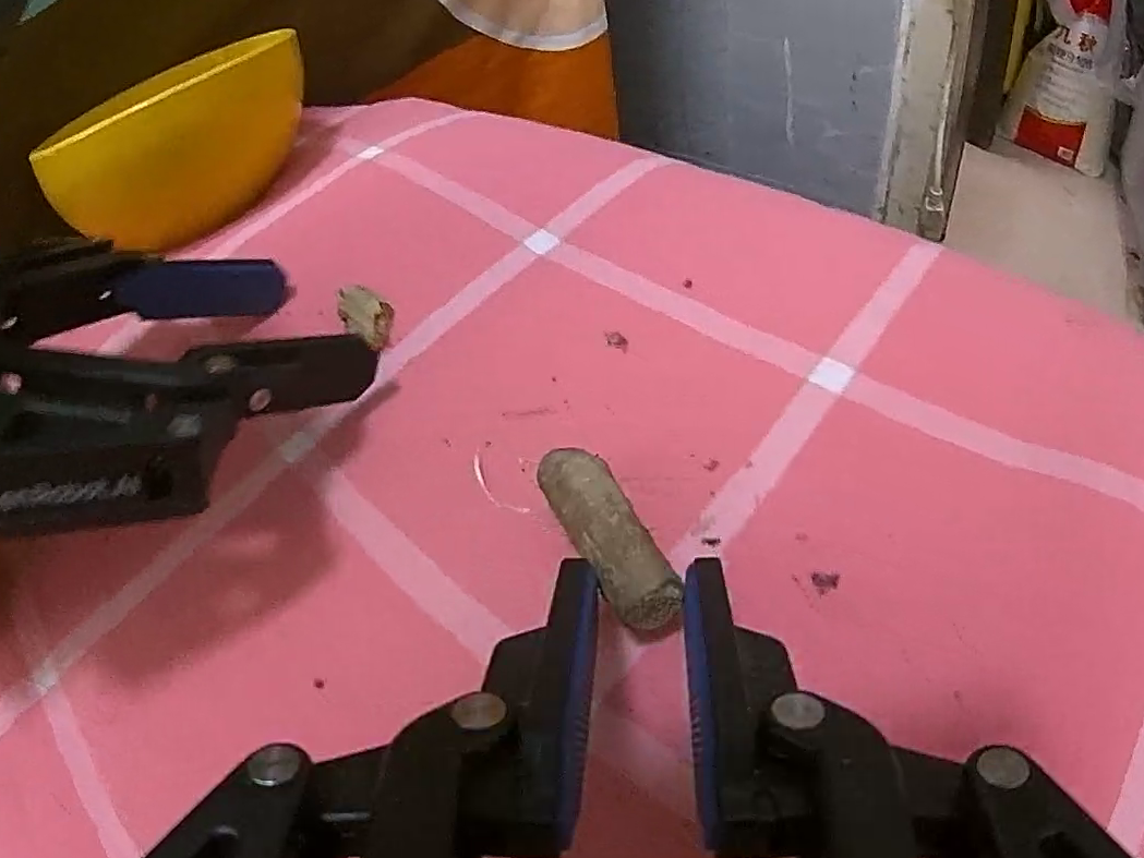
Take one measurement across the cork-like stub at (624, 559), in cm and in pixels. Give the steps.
Real size ~ 4.2 cm
Endpoints: (553, 450), (669, 628)
Apparent size = sqrt((669 - 553)**2 + (628 - 450)**2) = 212 px
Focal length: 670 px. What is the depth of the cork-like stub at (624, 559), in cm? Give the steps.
Depth = focal length * real size / apparent size = 670 * 4.2 / 212 = 13.3 cm
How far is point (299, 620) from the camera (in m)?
0.132
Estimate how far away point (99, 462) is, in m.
0.090
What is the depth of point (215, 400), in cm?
12.4
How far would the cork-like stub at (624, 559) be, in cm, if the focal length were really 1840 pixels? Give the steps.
Depth = focal length * real size / apparent size = 1840 * 4.2 / 212 = 36.5 cm
